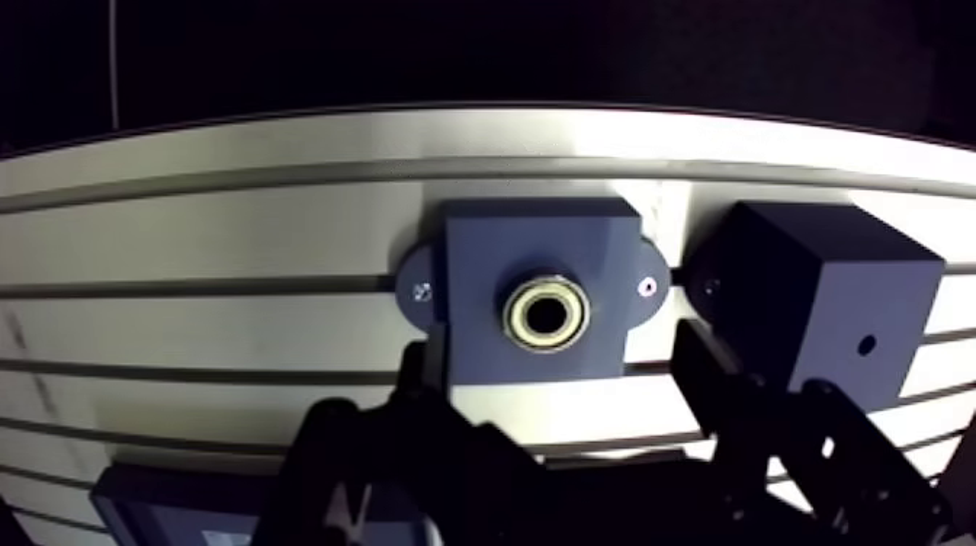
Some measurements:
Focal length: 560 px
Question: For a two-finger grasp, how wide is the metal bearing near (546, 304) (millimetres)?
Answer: 34 mm.

